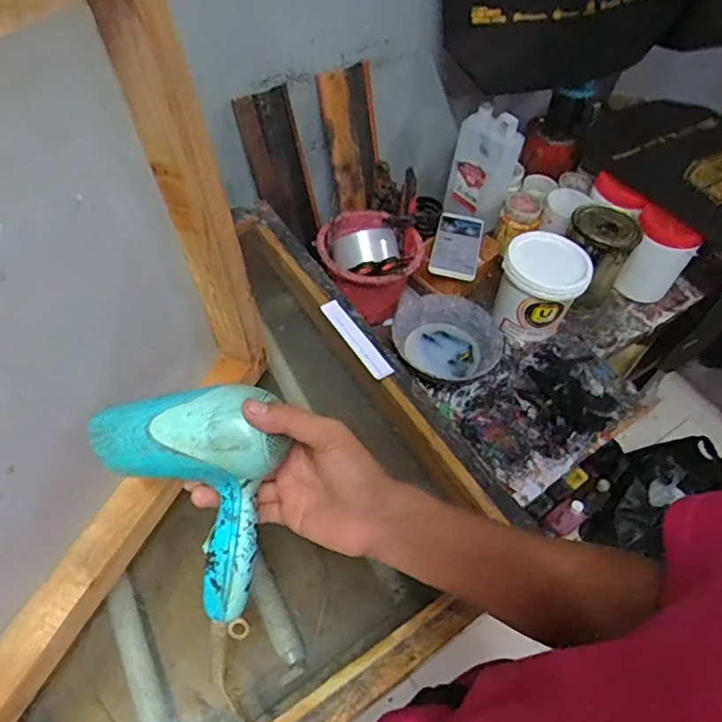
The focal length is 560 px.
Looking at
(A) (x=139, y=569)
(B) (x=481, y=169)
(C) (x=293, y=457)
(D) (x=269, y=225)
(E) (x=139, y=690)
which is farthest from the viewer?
(B) (x=481, y=169)

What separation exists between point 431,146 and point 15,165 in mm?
890

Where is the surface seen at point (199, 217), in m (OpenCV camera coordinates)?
(-0.130, -0.115, 0.446)

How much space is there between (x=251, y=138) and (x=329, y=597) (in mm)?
619

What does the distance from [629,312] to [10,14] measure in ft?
2.934

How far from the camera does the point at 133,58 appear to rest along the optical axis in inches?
13.88

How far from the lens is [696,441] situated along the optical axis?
1.387 metres

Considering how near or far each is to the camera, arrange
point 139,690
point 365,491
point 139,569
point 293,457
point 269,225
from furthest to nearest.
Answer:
point 269,225
point 139,569
point 139,690
point 293,457
point 365,491

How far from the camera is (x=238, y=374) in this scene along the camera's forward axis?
583 millimetres

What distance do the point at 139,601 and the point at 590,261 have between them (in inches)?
28.84

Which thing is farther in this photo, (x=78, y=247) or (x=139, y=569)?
(x=139, y=569)

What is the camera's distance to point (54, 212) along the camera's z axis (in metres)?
0.366

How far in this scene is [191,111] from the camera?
39.3 cm

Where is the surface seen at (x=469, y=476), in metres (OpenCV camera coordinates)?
(0.109, 0.117, 0.562)

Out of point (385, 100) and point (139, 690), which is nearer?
point (139, 690)

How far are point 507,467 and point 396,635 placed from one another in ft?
1.059

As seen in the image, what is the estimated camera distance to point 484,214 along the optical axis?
983mm

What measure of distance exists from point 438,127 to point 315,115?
280 mm

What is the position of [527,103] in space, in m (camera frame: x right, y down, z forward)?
(0.283, -0.437, 0.944)

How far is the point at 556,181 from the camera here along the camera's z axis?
977 millimetres

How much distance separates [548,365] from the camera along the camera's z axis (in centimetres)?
84.2

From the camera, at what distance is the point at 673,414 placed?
5.640 feet

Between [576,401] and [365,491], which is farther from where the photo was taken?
[576,401]
